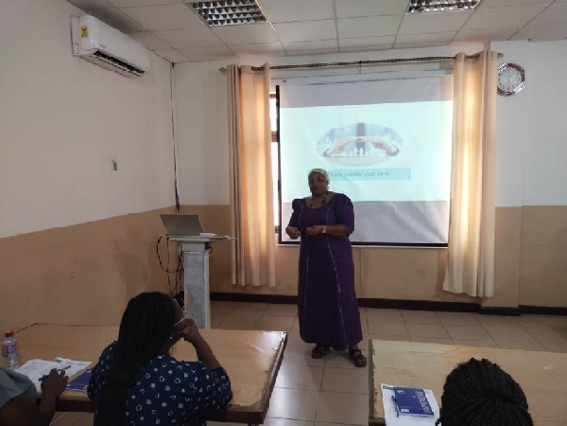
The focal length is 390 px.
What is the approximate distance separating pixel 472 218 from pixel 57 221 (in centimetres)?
369

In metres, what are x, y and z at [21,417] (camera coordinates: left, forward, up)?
(0.85, 1.27, -0.67)

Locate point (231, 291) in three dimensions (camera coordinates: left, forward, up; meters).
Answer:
(0.62, 4.64, -0.93)

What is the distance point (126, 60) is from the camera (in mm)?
3293

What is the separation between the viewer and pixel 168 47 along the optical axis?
154 inches

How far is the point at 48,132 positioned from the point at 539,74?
14.4ft

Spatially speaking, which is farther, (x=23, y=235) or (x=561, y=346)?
(x=561, y=346)

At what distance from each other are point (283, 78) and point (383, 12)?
1.39 meters

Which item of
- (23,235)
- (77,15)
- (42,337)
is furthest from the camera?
(77,15)

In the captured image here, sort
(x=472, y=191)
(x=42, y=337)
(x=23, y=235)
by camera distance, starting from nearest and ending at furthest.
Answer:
(x=42, y=337) < (x=23, y=235) < (x=472, y=191)

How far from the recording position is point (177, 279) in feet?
14.8

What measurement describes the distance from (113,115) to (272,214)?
1819 mm

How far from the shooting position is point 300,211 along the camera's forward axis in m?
3.06

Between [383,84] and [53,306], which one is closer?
[53,306]

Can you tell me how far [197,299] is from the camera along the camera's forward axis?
10.1ft

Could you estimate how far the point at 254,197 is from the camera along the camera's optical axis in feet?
14.0

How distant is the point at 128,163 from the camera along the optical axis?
141 inches

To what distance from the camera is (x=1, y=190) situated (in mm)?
2250

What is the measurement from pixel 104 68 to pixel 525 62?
3.94 m

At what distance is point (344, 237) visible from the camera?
297 cm

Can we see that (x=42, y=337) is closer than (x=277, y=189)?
Yes

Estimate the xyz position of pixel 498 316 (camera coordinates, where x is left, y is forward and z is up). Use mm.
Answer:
(-2222, 4035, -1070)

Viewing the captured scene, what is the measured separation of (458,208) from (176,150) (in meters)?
3.16
